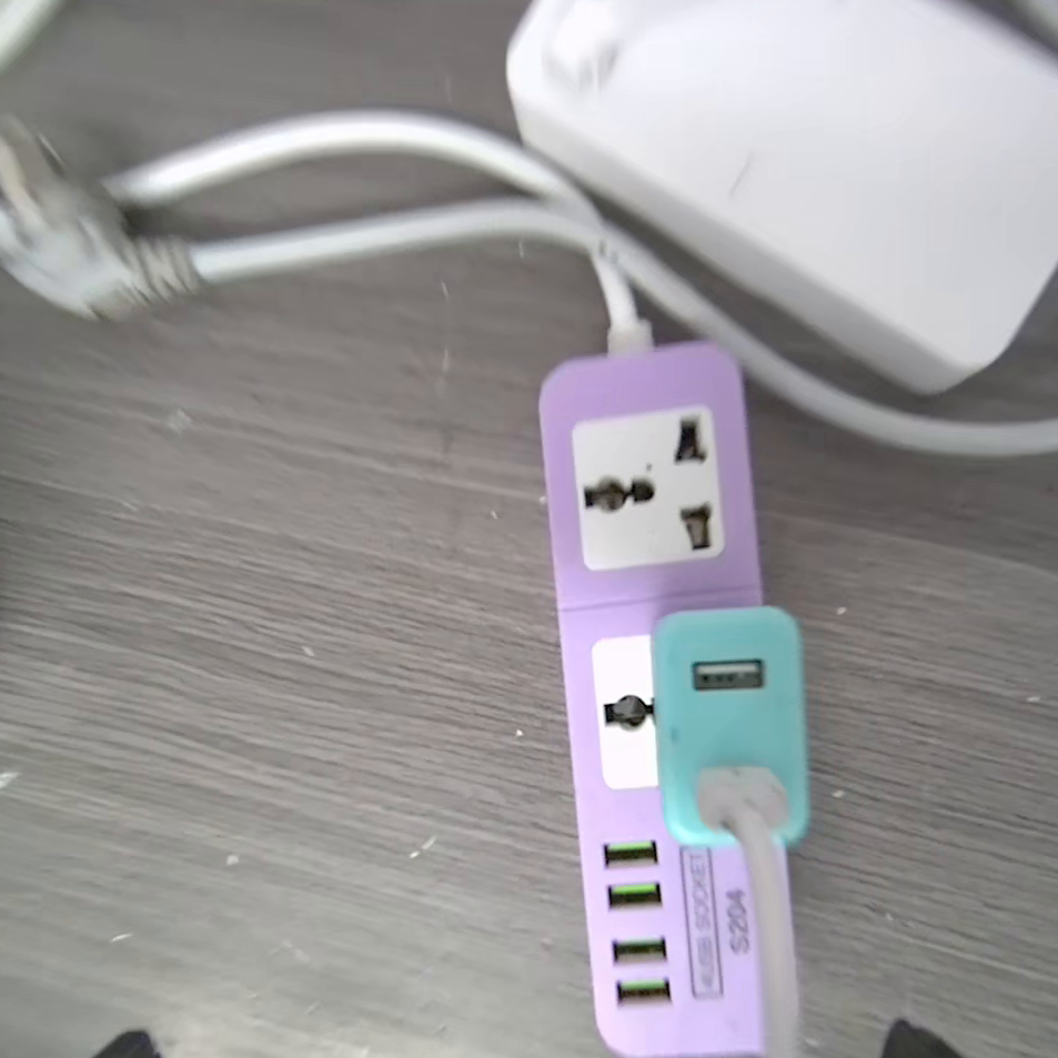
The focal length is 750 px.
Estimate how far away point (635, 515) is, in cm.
17.4
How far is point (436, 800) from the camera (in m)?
0.22
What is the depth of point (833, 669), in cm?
20.7
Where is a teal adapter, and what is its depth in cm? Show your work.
Location: (733, 718)
Endpoints: (658, 733), (806, 725)
Apparent size = √((806 - 658)² + (733 - 725)²) = 148 px
True size ≈ 2.8 cm
Distance = focal length × true size / apparent size = 750 × 2.8 / 148 = 14.2 cm
